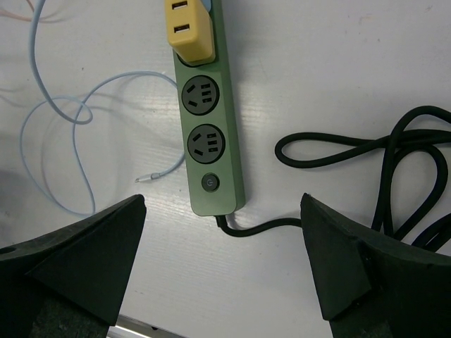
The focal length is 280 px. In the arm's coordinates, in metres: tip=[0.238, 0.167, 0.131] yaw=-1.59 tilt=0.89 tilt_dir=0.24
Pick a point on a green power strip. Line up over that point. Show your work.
Green power strip: pixel (208, 133)
Spot straight below the gripper: (266, 182)
Error right in the picture ≈ -0.046 m
Error up in the picture ≈ 0.046 m
Picture right, in the arm's axes = (cos(yaw), sin(yaw)) = (cos(-1.59), sin(-1.59)) = (-0.019, -1.000)
Picture up, in the arm's axes = (-sin(yaw), cos(yaw)) = (1.000, -0.019)
Move = error right × picture right + error up × picture up = -0.046 × (-0.019, -1.000) + 0.046 × (1.000, -0.019) = (0.047, 0.045) m
Goal = tip + move = (0.238, 0.167) + (0.047, 0.045) = (0.285, 0.212) m
Distance to move = √(0.047² + 0.045²) = 0.065 m
Lined up already (within 0.02 m)? 0.065 ≥ 0.02, so no
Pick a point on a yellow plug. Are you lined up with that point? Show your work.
Yellow plug: pixel (188, 28)
Spot straight below the gripper: (266, 182)
Error right in the picture ≈ -0.043 m
Error up in the picture ≈ 0.120 m
Picture right, in the arm's axes = (cos(yaw), sin(yaw)) = (cos(-1.59), sin(-1.59)) = (-0.019, -1.000)
Picture up, in the arm's axes = (-sin(yaw), cos(yaw)) = (1.000, -0.019)
Move = error right × picture right + error up × picture up = -0.043 × (-0.019, -1.000) + 0.120 × (1.000, -0.019) = (0.121, 0.041) m
Goal = tip + move = (0.238, 0.167) + (0.121, 0.041) = (0.359, 0.208) m
Distance to move = √(0.121² + 0.041²) = 0.128 m
Lined up (within 0.02 m)? 0.128 ≥ 0.02, so no
